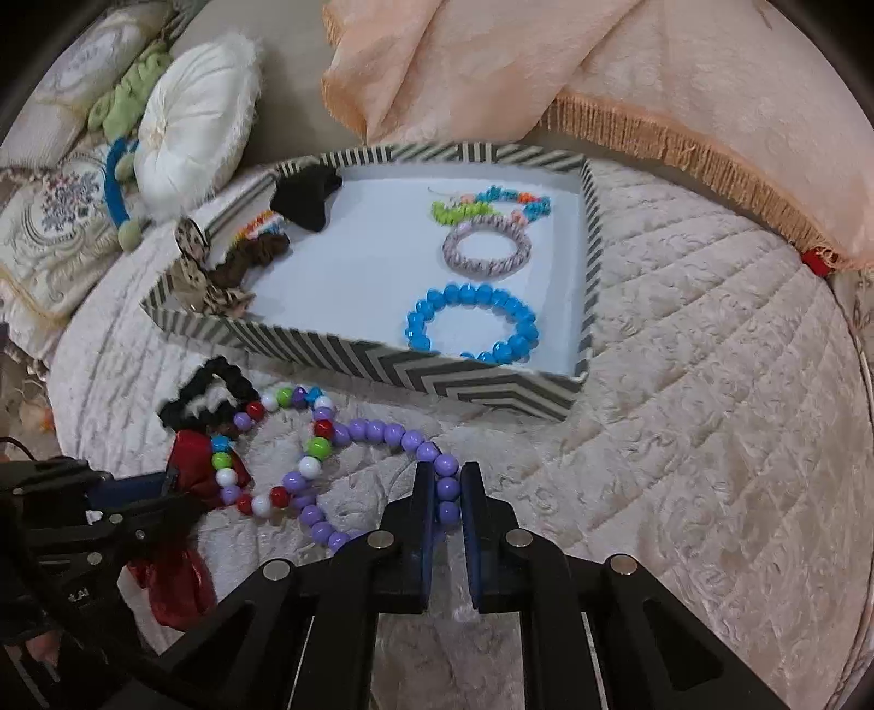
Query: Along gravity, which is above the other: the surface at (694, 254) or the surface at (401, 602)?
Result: The surface at (401, 602) is higher.
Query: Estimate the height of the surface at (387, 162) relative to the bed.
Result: Its height is 1.9 centimetres.
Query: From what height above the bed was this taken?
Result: The camera is at 13.5 centimetres.
